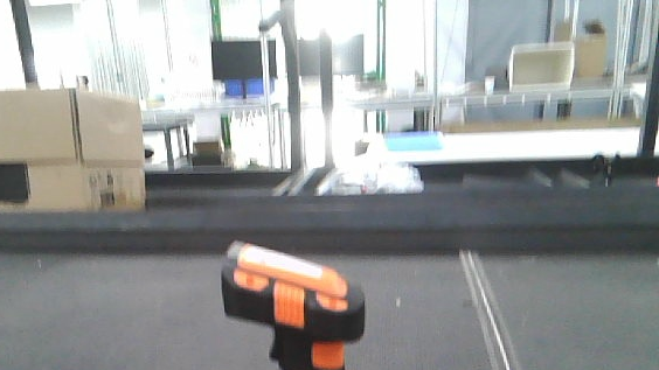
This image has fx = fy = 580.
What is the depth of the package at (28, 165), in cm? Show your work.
Real span ~ 22.0 cm
Opposite edges: (28, 90), (28, 210)
Span in the image = 210 - 90 = 120 px
Distance from the camera = focal length * real span / span in the image = 580 * 22.0 / 120 = 106.3 cm
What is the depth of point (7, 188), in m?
1.093
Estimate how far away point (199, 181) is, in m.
1.850
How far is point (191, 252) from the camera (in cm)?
103.7
